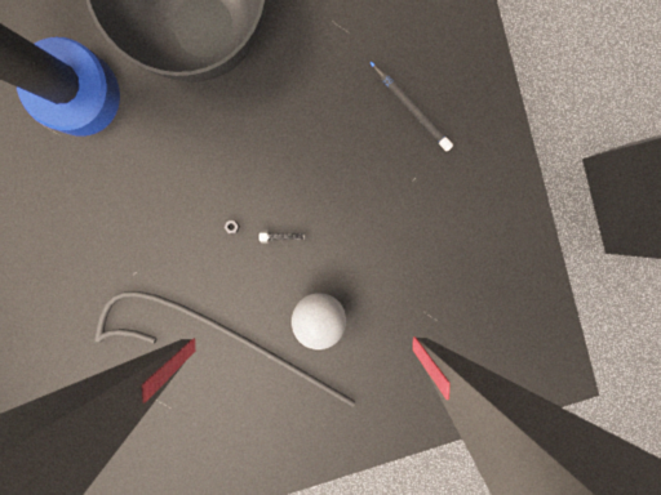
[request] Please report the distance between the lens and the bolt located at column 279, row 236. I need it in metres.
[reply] The camera is 0.282 metres from the bolt located at column 279, row 236.
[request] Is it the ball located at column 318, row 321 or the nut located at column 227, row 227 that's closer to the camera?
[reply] the ball
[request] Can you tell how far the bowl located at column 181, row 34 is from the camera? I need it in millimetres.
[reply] It's about 269 millimetres away.
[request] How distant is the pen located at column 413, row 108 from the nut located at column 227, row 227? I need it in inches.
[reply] I'd say 9.4 inches.
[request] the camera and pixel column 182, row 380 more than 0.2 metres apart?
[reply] yes
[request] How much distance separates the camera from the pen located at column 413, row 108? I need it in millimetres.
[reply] Roughly 273 millimetres from the viewpoint.
